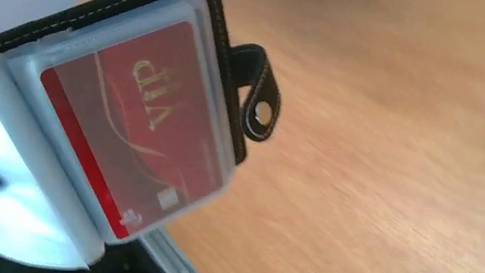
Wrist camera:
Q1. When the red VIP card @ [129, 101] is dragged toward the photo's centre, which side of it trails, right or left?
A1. left

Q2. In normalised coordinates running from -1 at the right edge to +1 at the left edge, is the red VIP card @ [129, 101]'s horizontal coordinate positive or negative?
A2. positive

